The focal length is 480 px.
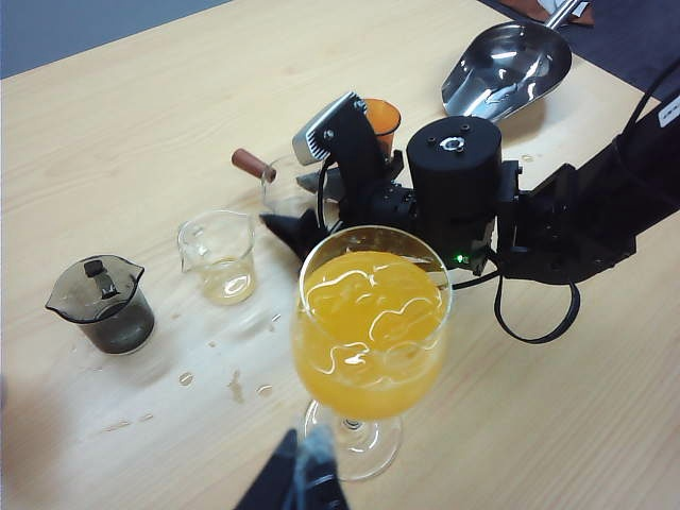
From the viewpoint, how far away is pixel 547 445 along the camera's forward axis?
0.36 metres

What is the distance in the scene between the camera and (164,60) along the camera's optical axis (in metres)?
0.63

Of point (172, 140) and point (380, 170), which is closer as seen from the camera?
point (380, 170)

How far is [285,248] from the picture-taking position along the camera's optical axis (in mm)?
460

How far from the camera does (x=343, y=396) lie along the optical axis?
8.31 inches

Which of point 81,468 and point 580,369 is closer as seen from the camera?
point 81,468

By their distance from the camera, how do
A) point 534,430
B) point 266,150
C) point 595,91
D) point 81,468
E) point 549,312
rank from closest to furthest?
point 81,468 → point 534,430 → point 549,312 → point 266,150 → point 595,91

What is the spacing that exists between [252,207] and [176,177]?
0.09 m

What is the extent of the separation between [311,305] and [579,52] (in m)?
2.44

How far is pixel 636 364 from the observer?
40.5 cm

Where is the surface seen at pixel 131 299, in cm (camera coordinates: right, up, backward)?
(-15.8, -3.1, -35.1)

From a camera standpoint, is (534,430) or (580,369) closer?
(534,430)

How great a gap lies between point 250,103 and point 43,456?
419mm

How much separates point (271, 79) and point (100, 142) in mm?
218

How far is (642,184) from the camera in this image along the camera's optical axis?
25.3 centimetres

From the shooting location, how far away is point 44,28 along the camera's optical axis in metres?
0.59

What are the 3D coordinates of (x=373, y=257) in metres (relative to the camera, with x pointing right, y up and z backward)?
(0.012, -0.001, -0.244)

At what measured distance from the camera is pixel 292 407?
371 millimetres

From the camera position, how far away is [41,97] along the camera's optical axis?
576 mm

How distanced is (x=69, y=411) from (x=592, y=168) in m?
0.40

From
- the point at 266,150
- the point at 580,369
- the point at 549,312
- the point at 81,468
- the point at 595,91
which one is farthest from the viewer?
the point at 595,91

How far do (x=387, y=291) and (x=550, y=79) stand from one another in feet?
1.56

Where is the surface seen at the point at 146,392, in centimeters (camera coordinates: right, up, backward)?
(-15.6, -10.5, -37.3)
